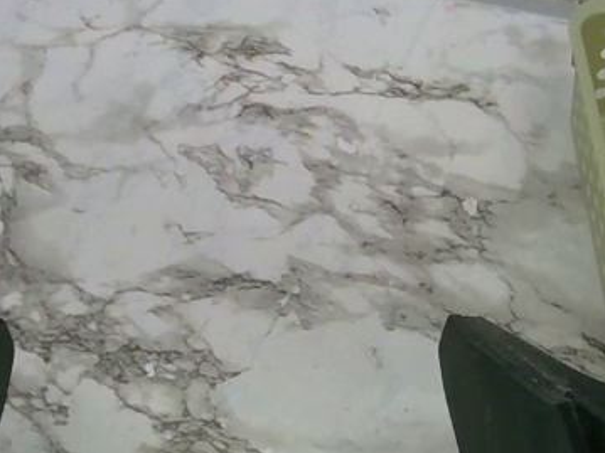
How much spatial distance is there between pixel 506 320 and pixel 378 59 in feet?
0.641

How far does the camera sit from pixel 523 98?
17.69 inches

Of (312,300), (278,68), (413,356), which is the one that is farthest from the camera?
(278,68)

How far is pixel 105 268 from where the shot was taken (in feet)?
1.486

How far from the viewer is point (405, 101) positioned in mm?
466

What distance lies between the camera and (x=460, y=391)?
0.456 ft

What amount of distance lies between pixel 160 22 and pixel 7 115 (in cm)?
13.4

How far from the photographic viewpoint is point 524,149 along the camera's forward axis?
43.3cm

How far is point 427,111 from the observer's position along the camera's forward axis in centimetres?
45.9

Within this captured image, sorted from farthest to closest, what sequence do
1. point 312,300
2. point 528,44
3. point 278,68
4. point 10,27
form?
1. point 10,27
2. point 278,68
3. point 528,44
4. point 312,300

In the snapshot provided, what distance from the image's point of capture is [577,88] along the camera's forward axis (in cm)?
37.0

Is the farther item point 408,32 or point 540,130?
point 408,32

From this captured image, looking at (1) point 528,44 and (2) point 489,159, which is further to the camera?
(1) point 528,44

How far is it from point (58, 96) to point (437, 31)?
274mm

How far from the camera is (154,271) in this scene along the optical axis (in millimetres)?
444

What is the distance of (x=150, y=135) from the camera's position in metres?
0.495

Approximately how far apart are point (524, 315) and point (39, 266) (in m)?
0.297

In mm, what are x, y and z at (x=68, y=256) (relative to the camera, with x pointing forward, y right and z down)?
(462, -151, 20)

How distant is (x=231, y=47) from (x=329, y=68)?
75 mm

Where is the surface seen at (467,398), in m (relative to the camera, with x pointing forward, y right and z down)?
(0.134, 0.030, 0.031)

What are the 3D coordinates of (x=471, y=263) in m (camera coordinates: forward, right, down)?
(0.406, 0.092, 0.020)

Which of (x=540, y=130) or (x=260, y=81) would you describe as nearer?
(x=540, y=130)

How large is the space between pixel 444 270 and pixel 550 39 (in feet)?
0.558
